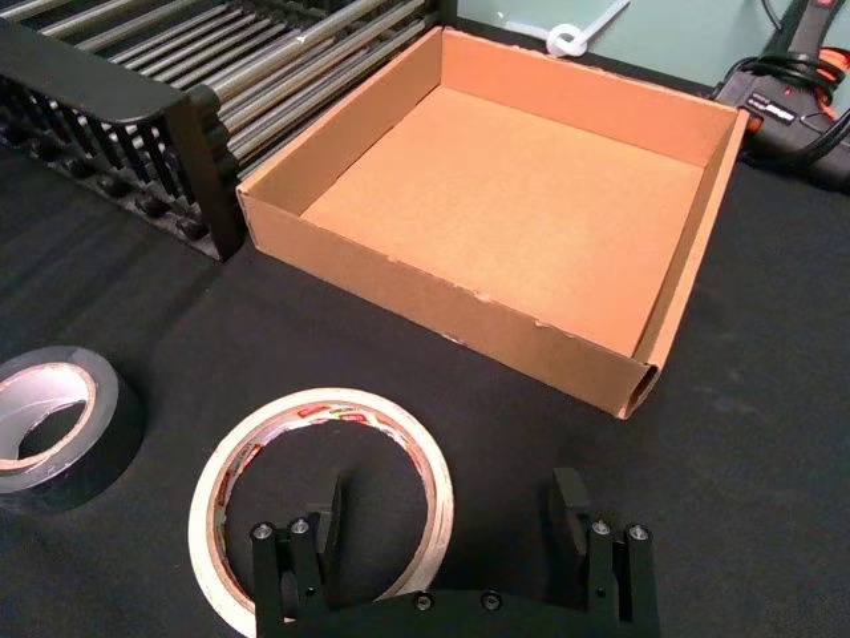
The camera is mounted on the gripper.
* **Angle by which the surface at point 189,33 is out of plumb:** 88°
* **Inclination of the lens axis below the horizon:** 52°
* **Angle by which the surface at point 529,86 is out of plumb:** 2°
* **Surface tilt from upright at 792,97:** 48°
